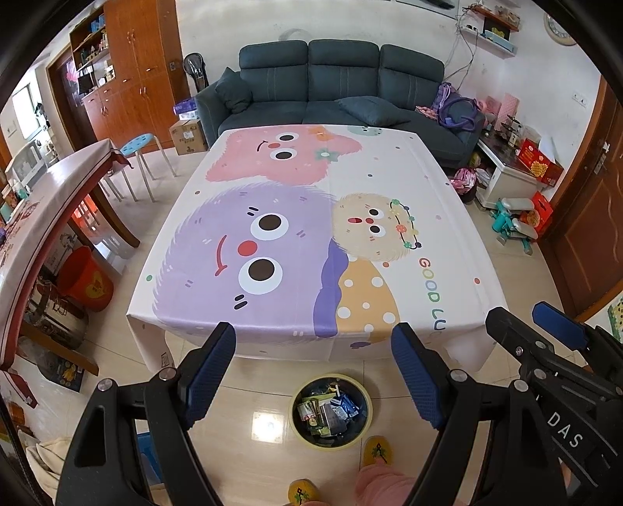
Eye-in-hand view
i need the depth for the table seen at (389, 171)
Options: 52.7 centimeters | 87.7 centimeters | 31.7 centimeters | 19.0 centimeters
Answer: 52.7 centimeters
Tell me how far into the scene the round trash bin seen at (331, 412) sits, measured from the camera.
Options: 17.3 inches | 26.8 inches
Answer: 26.8 inches
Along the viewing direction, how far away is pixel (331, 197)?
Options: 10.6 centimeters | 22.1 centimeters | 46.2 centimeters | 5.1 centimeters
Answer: 46.2 centimeters
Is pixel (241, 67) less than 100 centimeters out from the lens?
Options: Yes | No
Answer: No
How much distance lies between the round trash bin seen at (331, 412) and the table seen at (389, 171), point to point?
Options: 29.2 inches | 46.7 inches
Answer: 29.2 inches
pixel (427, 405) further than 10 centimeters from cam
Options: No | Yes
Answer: No
